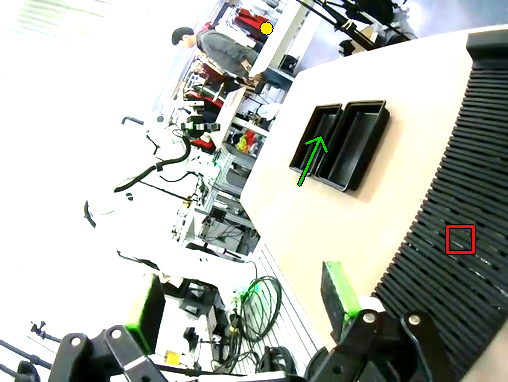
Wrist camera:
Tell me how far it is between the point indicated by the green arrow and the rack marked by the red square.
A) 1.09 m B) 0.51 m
B
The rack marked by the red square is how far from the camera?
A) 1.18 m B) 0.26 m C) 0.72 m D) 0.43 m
B
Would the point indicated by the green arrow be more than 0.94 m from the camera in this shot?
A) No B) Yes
A
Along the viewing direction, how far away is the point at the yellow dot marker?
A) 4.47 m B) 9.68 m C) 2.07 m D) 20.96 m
A
